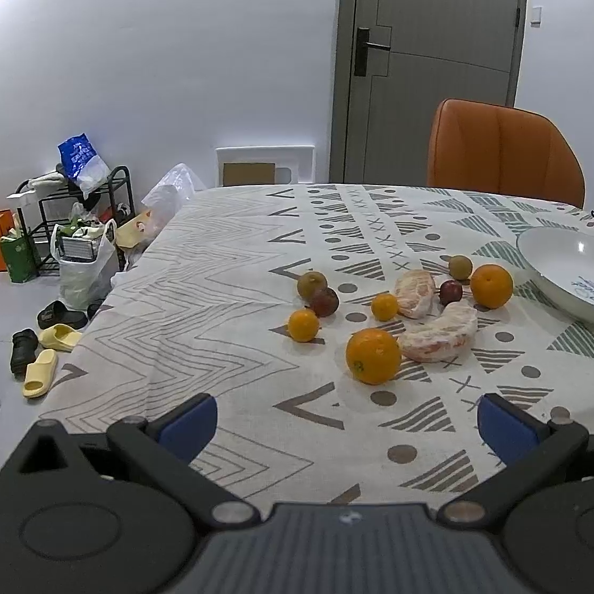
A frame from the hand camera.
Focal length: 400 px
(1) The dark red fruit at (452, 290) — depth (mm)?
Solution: 362 millimeters.
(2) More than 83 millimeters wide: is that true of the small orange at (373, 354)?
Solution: No.
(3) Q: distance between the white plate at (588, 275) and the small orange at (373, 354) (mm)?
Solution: 344 millimeters.
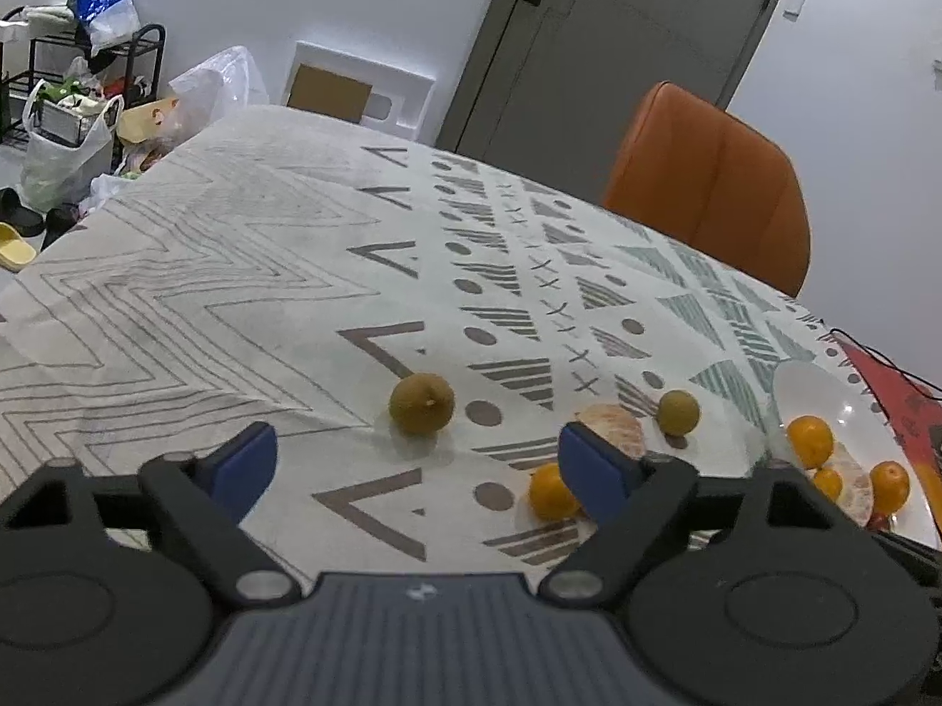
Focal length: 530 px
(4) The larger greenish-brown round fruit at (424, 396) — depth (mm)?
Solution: 215 millimeters.
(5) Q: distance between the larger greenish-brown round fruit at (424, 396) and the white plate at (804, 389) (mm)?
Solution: 318 millimeters.
